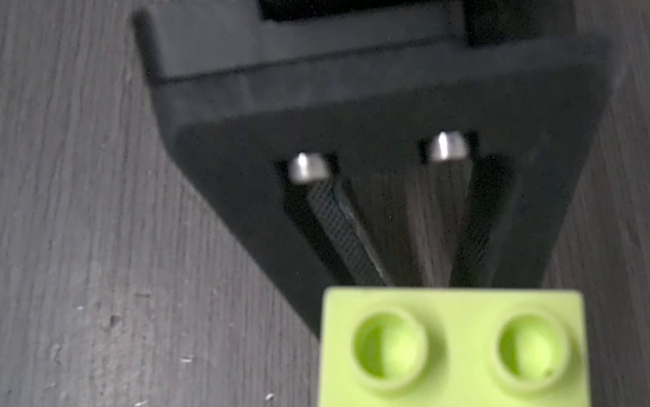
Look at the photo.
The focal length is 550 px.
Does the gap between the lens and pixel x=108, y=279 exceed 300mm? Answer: No
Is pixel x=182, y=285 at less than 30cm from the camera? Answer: Yes
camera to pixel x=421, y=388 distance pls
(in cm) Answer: That's 6.5cm.
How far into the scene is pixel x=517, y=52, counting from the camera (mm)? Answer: 81mm, roughly.
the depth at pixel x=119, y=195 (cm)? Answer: Maybe 19.7cm.
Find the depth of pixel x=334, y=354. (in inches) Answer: I'd say 2.7in.
